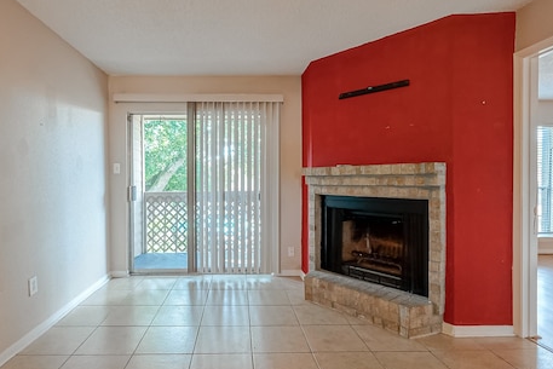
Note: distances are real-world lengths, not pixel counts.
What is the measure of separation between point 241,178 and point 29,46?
2.22m

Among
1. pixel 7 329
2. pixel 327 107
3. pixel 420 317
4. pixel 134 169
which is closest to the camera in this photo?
pixel 7 329

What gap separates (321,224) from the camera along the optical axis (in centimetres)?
318

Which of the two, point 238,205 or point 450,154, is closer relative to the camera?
point 450,154

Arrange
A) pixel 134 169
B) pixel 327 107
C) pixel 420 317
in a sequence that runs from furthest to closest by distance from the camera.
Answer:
pixel 134 169
pixel 327 107
pixel 420 317

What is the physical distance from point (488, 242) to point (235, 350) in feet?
6.27

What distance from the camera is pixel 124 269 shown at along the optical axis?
11.6ft

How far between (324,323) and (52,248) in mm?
2213

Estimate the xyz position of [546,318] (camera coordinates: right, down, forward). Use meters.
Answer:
(2.11, 1.06, 2.78)

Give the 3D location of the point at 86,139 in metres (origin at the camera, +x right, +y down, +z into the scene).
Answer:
(-1.85, -0.43, 2.87)

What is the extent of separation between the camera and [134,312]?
2573mm

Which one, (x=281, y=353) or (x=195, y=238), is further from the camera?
(x=195, y=238)

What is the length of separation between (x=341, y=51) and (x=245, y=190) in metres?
1.72

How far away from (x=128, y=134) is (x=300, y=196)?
212 cm

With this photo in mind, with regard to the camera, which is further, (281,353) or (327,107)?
(327,107)

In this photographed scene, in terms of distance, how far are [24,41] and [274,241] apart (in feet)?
9.44

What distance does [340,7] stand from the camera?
7.19 ft

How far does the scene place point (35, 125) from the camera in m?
2.09

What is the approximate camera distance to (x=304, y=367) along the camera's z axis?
1.93 m

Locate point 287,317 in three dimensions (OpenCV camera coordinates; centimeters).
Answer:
(7, 108, 260)

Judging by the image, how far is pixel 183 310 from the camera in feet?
8.73

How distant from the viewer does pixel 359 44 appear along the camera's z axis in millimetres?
2833

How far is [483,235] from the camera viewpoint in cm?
242
